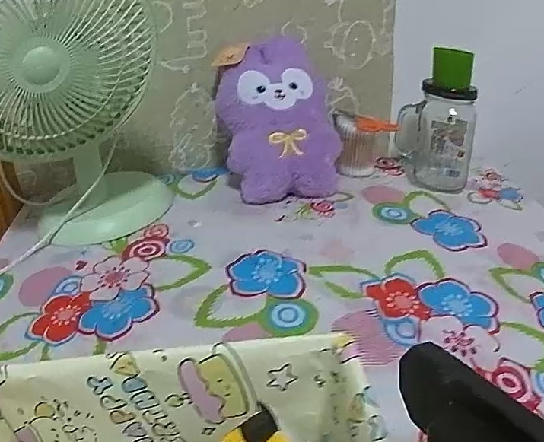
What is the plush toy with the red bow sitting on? Its bow is yellow; a floral tablecloth.
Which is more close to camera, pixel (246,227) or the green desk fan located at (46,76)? the green desk fan located at (46,76)
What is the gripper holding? Nothing that can be seen.
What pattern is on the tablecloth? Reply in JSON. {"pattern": "floral"}
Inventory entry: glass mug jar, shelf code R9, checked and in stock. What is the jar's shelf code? The jar's shelf code is R9.
